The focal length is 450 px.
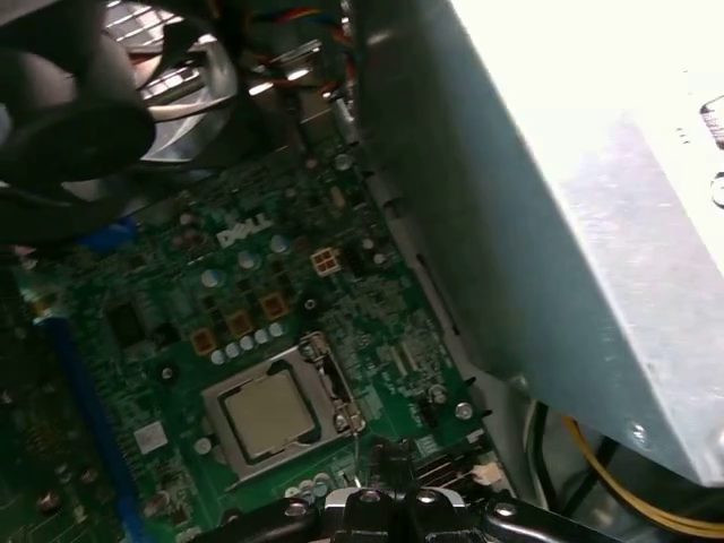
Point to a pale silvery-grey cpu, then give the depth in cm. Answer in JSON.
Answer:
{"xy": [269, 411], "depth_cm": 20.4}

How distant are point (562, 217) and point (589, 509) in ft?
0.665

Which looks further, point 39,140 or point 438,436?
point 438,436

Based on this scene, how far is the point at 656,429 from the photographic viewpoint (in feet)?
0.249

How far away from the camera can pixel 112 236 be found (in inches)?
8.16

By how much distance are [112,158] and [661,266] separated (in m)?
0.137

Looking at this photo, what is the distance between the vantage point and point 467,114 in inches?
3.61

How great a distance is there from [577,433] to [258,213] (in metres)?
0.171

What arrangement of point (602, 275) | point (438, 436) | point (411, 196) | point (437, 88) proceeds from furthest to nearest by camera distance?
1. point (438, 436)
2. point (411, 196)
3. point (437, 88)
4. point (602, 275)

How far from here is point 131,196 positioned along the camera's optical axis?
0.164 metres

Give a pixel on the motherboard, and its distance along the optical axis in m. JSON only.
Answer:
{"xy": [227, 318], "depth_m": 0.209}

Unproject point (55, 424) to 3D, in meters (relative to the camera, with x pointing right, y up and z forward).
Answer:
(-0.124, -0.060, 0.181)

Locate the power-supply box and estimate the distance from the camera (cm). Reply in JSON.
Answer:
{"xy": [588, 204], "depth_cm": 7.4}

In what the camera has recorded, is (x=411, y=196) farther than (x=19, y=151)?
Yes

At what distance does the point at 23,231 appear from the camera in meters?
0.146

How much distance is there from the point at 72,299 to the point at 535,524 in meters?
0.216

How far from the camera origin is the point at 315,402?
0.680ft

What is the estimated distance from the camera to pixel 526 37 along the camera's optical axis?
7.6cm

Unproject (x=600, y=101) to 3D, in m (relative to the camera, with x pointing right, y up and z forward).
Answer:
(0.040, 0.030, 0.075)

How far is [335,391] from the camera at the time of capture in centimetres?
20.8
